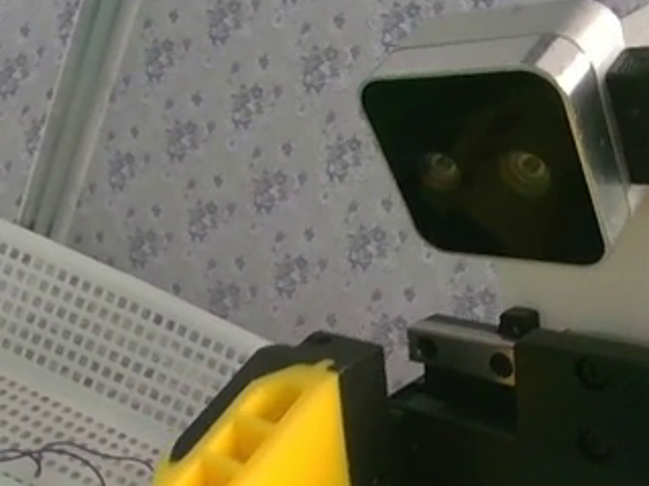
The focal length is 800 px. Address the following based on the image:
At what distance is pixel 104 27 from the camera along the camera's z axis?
0.834m

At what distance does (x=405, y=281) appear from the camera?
74.4cm

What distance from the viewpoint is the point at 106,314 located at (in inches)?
24.47

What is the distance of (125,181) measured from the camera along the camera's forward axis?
0.872 metres

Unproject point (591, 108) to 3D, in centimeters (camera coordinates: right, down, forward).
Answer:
(4.1, -2.1, 12.6)

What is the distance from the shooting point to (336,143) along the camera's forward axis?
2.487ft

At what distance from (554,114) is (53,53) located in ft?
2.590

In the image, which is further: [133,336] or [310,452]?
[133,336]

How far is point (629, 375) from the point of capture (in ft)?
0.478

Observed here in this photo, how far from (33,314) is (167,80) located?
1.025ft

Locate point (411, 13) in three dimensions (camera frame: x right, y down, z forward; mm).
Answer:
(76, -202, 711)

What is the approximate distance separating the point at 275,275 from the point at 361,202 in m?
0.121

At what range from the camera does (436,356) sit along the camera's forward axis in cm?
18.5

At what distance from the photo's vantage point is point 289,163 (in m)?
0.782

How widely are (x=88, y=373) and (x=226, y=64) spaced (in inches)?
13.47

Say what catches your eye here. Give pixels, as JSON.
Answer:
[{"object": "thin dark cable", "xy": [64, 448]}]

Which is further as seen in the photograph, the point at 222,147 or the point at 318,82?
the point at 222,147

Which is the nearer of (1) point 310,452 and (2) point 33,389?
(1) point 310,452
